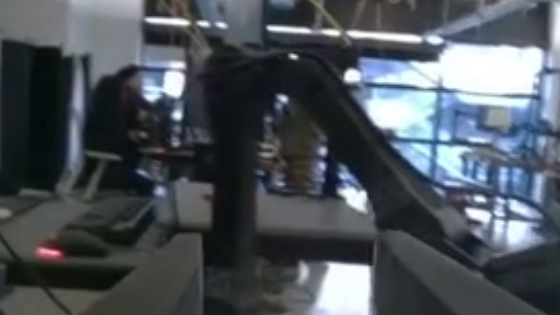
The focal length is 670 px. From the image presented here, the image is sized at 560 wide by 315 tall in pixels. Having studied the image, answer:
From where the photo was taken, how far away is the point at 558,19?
5429 mm

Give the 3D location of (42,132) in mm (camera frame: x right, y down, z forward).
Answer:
(-2005, -209, 5486)

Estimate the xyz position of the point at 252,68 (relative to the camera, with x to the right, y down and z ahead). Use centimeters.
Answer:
(-2.9, -9.0, 67.4)

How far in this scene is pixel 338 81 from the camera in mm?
658

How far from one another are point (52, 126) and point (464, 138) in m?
3.39

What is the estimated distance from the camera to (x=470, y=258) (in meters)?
0.58

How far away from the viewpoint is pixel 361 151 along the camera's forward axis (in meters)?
0.63

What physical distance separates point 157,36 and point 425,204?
5.21 m

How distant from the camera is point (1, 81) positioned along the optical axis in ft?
17.50

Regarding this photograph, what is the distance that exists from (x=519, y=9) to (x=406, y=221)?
5381mm

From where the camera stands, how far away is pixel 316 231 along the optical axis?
4.091ft

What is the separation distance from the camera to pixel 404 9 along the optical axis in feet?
18.25

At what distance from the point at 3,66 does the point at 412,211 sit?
5.41m

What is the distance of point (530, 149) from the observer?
5.41 m

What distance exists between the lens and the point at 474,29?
554.3 centimetres

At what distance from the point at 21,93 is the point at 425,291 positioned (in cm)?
581.6

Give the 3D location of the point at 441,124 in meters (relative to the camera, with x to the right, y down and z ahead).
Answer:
(1.294, -0.270, 5.513)

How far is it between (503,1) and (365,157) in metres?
5.30
